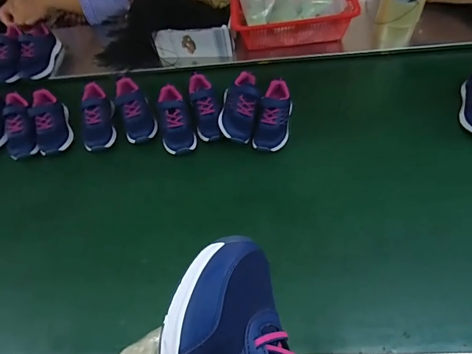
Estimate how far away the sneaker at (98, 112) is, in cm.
88.9
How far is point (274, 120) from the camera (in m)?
0.80
